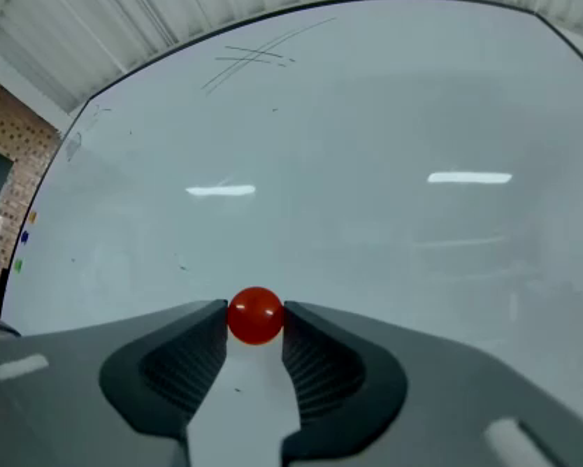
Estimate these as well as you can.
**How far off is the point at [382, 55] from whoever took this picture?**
18.2 cm

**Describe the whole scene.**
A gripper with two dark, ribbed fingers has a shiny red ball between its tips, in front of a large whiteboard. The board has some scribbled dark lines near the top and bright reflections of lights across it. A brick wall and a few small colored spots can be seen at the left edge.

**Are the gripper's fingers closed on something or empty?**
Closed on a red ball

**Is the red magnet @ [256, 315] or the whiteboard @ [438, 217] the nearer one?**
the red magnet

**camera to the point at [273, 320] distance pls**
11.2 cm

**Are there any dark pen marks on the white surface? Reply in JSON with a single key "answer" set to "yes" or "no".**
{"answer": "yes"}

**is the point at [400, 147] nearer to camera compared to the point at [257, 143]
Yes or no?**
yes

